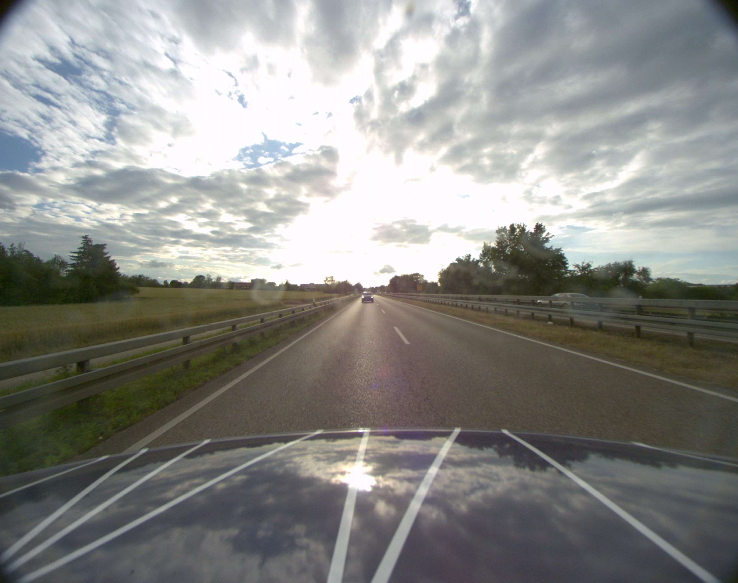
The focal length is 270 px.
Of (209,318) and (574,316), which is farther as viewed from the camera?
(209,318)

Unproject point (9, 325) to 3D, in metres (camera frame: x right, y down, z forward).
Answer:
(-17.41, 1.67, 12.86)

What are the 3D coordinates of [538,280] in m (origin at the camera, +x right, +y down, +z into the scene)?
(20.11, -1.26, 31.69)

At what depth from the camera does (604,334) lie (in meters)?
9.63

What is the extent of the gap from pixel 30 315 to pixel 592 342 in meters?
32.0

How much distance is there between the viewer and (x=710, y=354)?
6618 millimetres

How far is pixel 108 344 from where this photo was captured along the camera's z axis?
12.6 meters

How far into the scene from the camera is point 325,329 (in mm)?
12507

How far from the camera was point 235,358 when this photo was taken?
7.16 meters

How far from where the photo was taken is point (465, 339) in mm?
8692

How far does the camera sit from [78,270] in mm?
34335

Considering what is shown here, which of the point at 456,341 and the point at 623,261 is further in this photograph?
the point at 623,261

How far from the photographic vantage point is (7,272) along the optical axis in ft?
85.4

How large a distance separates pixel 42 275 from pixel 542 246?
56454 mm

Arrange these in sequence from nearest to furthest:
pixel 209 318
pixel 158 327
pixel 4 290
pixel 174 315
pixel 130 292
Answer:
pixel 158 327
pixel 174 315
pixel 209 318
pixel 4 290
pixel 130 292

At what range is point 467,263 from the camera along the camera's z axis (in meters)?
53.6

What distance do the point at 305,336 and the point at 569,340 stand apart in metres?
8.90

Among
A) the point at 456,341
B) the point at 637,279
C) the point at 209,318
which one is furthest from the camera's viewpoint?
the point at 637,279

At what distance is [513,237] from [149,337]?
137 feet

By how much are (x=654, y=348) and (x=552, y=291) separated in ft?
85.0

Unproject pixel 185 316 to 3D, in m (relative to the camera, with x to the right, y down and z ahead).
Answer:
(-13.48, 1.87, 19.48)

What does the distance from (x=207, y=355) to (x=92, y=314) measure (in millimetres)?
20652
